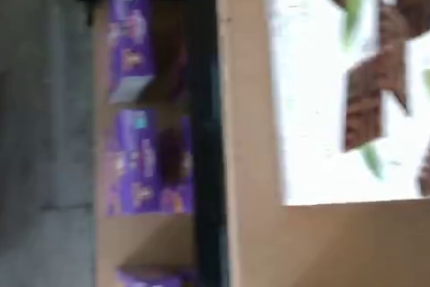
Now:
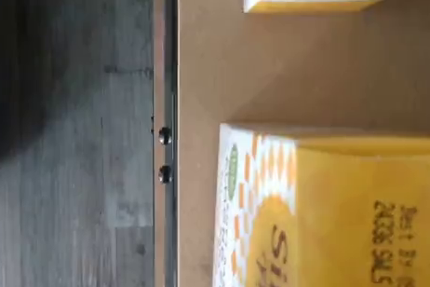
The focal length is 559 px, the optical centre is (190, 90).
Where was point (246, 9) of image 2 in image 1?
[289, 205]
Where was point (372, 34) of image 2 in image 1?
[384, 220]
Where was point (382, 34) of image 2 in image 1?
[391, 221]
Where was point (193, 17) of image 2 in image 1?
[246, 213]
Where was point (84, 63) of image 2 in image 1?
[21, 202]
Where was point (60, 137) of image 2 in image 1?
out of view
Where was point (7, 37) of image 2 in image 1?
out of view
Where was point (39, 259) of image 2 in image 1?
out of view
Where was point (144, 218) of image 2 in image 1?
out of view
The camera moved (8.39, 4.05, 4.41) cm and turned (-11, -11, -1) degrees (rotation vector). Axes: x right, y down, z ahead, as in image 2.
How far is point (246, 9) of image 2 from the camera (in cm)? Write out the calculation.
Same point in image 1: (289, 205)
Lens distortion: small
With the camera's turn undone = (289, 205) rotated by (11, 11, 1) degrees = (401, 102)
Disparity in x = 401 - 246 = 155 px
Pixels from centre = 401 - 190 = 211 px
Depth = (focal length * move right - pixels from centre * move ahead) / disparity = (559 * 8.39 - 211 * 4.41) / 155 = (4690.01 - 930.51) / 155 = 3759.5 / 155 = 24.3 cm
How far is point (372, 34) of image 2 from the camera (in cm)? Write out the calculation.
Same point in image 1: (384, 220)
Lens distortion: small
With the camera's turn undone = (384, 220) rotated by (11, 11, 1) degrees = (506, 121)
Disparity in x = 506 - 372 = 134 px
Pixels from centre = 506 - 190 = 316 px
Depth = (focal length * move right - pixels from centre * move ahead) / disparity = (559 * 8.39 - 316 * 4.41) / 134 = (4690.01 - 1393.56) / 134 = 3296.45 / 134 = 24.6 cm
